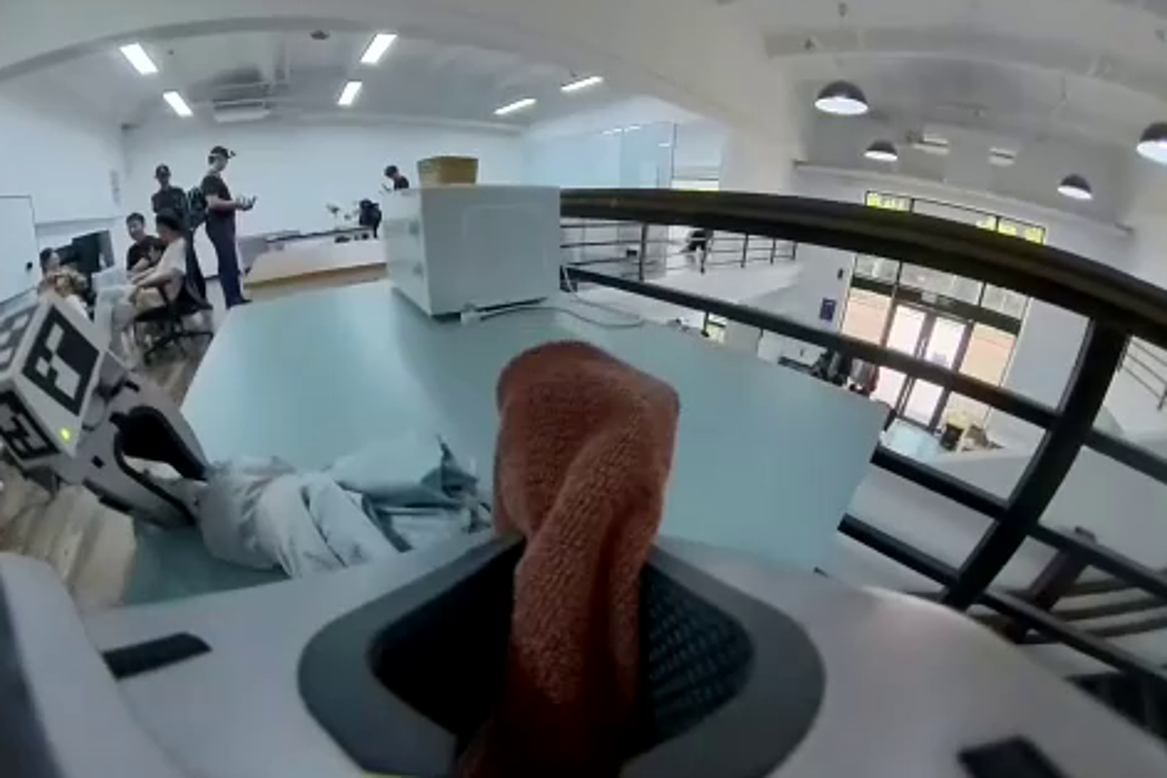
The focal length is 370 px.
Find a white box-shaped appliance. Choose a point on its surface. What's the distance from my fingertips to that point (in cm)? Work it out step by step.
Where the fingertips would meet: pixel (544, 531), depth: about 10.7 cm
White box-shaped appliance: pixel (472, 249), depth: about 67.7 cm
Ahead = object depth - fingertip depth = 67.7 - 10.7 = 57.0 cm
Right of the fingertips: about -17.2 cm
Down from the fingertips: about -25.0 cm
Total distance = sqrt(ahead^2 + right^2 + down^2) = sqrt(57.0^2 + (-17.2)^2 + (-25.0)^2) = 64.6 cm
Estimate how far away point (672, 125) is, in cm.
472.8
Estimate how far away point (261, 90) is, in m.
3.680
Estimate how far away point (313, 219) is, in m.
4.557
